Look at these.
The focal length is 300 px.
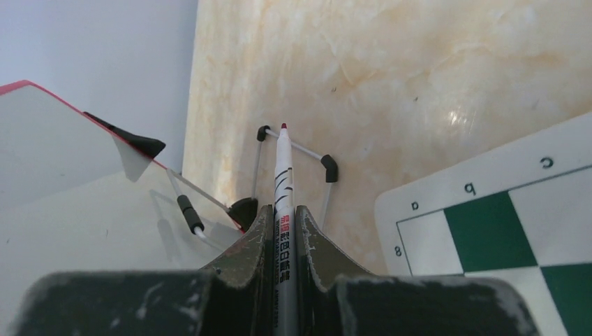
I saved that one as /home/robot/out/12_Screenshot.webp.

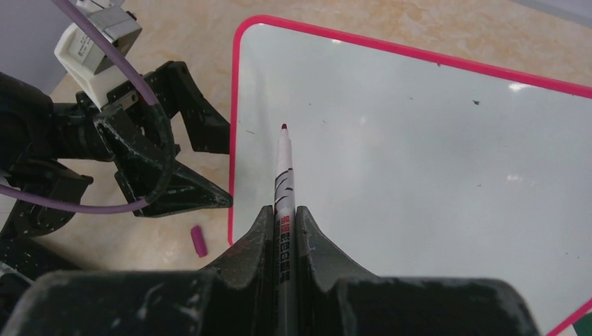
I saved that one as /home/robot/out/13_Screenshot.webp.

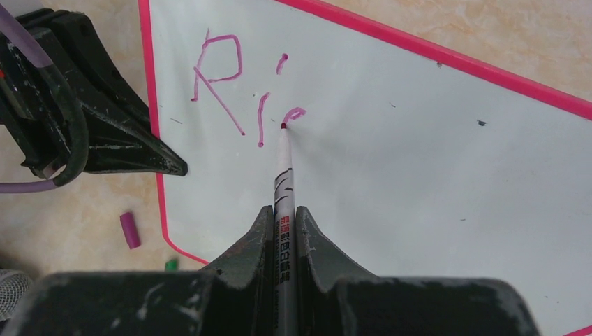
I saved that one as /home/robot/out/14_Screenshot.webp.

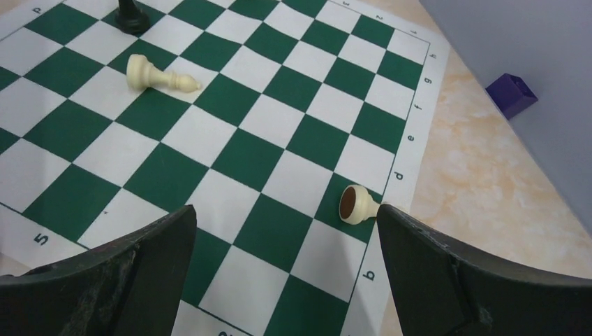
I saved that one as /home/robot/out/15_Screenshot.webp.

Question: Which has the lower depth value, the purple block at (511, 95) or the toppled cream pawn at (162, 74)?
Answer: The nearer one is the toppled cream pawn.

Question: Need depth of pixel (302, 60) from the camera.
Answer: Close to 256 mm.

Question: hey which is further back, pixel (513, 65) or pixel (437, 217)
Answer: Pixel (513, 65) lies farther out.

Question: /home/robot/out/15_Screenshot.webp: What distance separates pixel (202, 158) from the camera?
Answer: Estimated at 197 mm.

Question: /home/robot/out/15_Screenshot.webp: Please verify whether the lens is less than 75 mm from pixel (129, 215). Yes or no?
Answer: no

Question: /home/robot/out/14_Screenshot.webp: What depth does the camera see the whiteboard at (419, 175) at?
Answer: It's about 176 mm away.

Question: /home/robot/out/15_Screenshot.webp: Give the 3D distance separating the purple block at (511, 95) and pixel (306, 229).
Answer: Around 255 mm.

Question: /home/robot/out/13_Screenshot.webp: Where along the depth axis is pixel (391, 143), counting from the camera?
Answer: Roughly 243 mm.

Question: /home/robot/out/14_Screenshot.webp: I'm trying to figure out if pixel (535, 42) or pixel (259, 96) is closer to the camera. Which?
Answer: Pixel (259, 96) sits closer.

